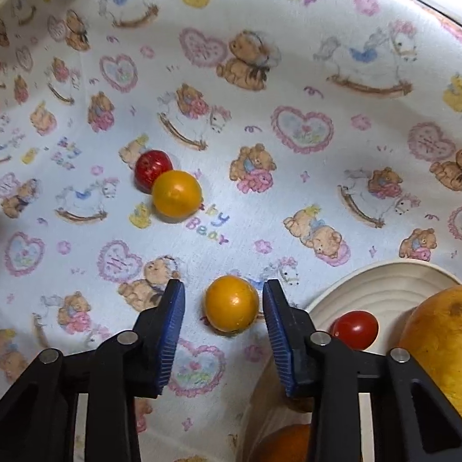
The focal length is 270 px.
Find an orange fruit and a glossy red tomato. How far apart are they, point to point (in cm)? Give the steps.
Orange fruit: pixel (231, 304), depth ≈ 12.3 cm
Glossy red tomato: pixel (356, 328), depth ≈ 11.8 cm
Difference in the image plane ≈ 6.6 cm
Depth difference = 12.3 - 11.8 = 0.5 cm
Total distance = sqrt(difference in the image plane^2 + depth difference^2) = sqrt(6.6^2 + 0.5^2) = 6.6 cm
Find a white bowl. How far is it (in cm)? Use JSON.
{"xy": [378, 281], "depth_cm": 13.5}
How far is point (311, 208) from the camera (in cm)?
17.3
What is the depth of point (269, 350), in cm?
13.2
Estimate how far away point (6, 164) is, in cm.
18.4
